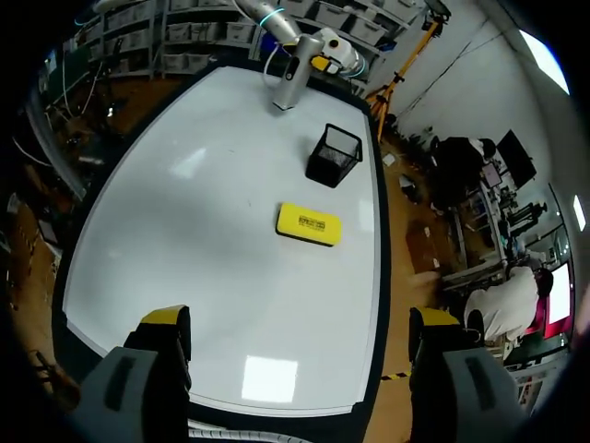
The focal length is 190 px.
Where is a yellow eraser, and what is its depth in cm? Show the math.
Pixel: (301, 223)
Opposite edges: (278, 217), (341, 234)
Size in pixels = √((341 − 278)² + (234 − 217)²) = 65 px
True size ≈ 11.0 cm
Depth = focal length × true size ÷ size in pixels = 190 × 11.0 ÷ 65 = 32.2 cm
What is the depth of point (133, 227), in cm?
23.7
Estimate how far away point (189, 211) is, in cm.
28.4
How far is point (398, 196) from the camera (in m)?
1.781
